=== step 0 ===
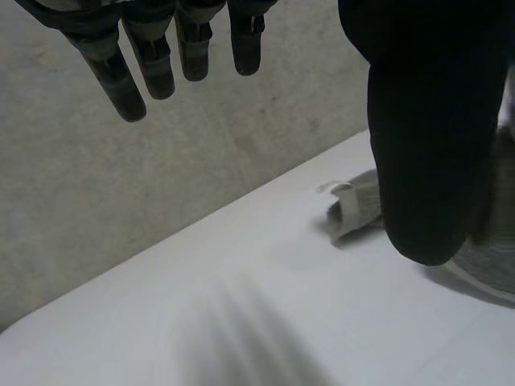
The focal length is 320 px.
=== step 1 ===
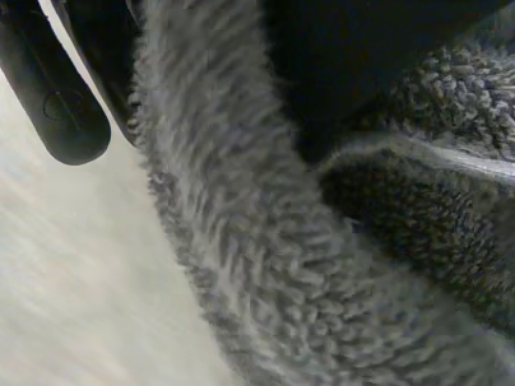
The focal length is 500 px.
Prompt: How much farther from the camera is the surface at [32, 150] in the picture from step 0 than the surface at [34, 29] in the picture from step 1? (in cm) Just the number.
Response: 19.2

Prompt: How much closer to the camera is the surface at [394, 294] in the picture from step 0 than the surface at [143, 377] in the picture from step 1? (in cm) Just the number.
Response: 29.9

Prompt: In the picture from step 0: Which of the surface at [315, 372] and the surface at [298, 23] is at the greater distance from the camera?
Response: surface at [298, 23]

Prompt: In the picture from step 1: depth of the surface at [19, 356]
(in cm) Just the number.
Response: 53.6

